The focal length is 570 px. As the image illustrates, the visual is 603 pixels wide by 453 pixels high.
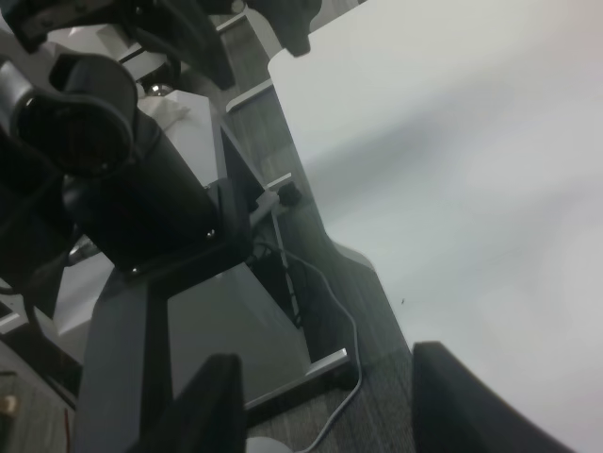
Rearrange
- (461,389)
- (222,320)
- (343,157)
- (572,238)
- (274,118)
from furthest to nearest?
(274,118), (222,320), (343,157), (572,238), (461,389)

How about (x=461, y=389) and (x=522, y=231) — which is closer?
(x=461, y=389)

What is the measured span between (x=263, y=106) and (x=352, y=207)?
1.798 meters

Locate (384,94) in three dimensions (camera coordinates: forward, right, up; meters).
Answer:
(0.530, 0.079, 0.126)

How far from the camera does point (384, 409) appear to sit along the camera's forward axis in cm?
106.5

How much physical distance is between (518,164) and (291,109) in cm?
25.4

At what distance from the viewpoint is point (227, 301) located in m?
0.866

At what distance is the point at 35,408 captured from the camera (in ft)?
4.745

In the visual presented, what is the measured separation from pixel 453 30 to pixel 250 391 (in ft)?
2.460

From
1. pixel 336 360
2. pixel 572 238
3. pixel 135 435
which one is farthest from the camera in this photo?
pixel 336 360

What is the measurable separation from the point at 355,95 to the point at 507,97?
147 mm

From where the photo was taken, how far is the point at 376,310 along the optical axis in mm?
1229

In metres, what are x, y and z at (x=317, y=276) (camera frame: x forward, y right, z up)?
(1.368, 0.042, -0.111)

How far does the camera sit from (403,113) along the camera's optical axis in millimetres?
496

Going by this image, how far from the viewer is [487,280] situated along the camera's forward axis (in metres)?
0.341

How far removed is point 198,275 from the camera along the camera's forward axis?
35.3 cm

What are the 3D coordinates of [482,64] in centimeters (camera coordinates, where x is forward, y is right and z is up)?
(50.2, 16.1, 14.5)

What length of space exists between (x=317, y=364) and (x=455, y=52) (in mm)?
781

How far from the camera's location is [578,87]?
431mm

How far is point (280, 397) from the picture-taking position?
1171mm

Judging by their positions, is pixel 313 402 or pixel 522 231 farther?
pixel 313 402

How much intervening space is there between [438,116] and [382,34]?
0.187m
